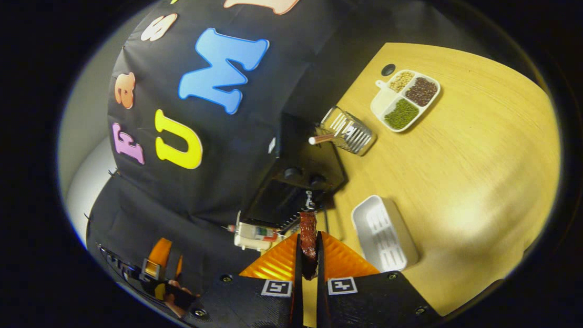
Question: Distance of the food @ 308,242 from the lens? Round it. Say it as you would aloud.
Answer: eleven centimetres

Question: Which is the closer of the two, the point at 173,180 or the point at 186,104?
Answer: the point at 186,104

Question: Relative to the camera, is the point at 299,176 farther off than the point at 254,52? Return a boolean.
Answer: false

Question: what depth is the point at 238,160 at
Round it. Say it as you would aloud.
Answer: seventy-five centimetres

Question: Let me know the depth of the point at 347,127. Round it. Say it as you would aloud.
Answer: thirty-five centimetres

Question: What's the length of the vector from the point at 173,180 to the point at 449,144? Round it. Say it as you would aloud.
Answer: one hundred seventeen centimetres

